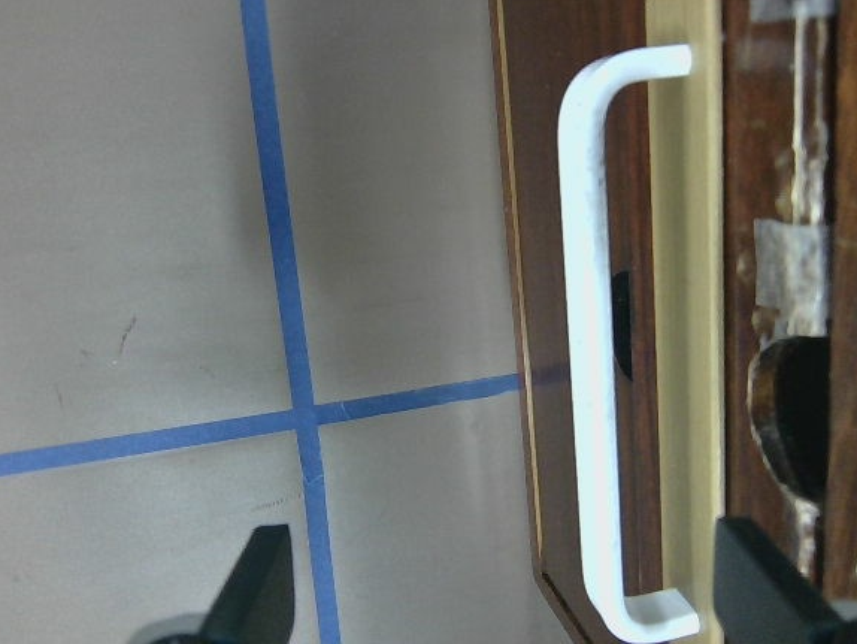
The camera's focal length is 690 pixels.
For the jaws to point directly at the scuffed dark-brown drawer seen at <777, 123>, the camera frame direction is up.
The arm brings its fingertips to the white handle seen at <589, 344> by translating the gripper 25 mm right, 40 mm up and 24 mm forward.
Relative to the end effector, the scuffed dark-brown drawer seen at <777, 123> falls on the right.
